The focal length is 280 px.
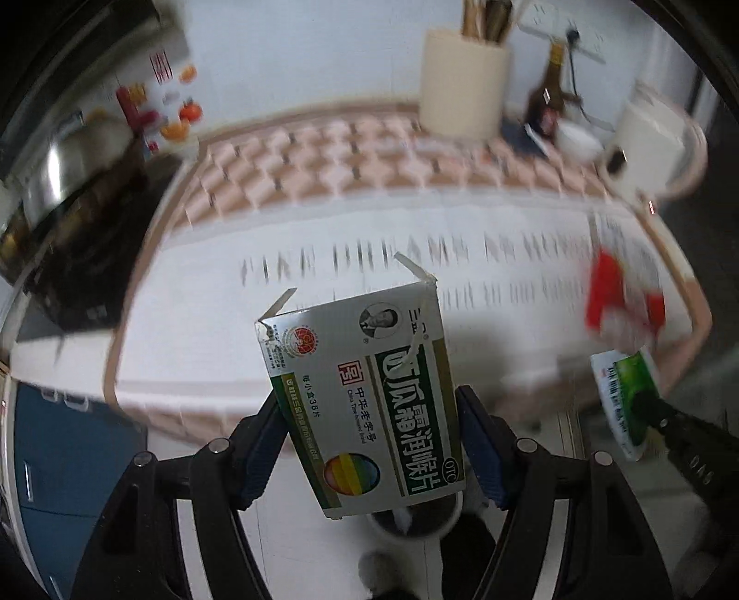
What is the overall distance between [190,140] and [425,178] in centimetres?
54.6

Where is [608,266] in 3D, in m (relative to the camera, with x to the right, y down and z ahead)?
(0.292, -0.062, 0.257)

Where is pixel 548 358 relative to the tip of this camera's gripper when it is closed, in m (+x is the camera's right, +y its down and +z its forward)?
(0.169, 0.006, 0.103)

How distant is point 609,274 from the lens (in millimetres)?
253

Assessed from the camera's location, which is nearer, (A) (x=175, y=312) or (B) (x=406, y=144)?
(A) (x=175, y=312)

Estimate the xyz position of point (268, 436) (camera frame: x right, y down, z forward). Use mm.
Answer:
(-36, 41, 87)

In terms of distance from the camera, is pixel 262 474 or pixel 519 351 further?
pixel 519 351

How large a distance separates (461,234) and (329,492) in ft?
0.951

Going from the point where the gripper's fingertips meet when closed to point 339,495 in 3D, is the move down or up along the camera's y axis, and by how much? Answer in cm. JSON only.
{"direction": "down", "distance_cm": 4.4}

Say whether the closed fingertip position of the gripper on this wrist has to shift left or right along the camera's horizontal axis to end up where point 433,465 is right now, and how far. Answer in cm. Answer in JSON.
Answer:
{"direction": "right", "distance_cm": 2.5}

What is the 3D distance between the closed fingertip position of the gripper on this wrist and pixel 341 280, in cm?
17.3

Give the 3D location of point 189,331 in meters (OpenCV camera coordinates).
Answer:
(-0.202, 0.017, 0.268)

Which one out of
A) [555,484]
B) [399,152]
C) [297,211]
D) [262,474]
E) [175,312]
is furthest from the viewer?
[399,152]

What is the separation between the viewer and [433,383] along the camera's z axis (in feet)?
0.329

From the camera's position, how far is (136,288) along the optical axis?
1.000 ft

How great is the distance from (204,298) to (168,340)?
2.59 inches

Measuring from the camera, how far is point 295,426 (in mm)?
101

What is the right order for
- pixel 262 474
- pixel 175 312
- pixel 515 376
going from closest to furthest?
pixel 262 474
pixel 515 376
pixel 175 312

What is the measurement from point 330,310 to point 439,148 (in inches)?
17.06

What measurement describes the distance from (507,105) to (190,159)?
735mm

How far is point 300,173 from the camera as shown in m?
0.389

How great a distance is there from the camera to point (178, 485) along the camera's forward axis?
0.060 metres

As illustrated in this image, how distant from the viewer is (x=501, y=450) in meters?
0.074

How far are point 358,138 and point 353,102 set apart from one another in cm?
13.1

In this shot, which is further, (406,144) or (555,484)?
(406,144)

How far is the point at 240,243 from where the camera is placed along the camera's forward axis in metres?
0.325

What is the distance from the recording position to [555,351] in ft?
0.772
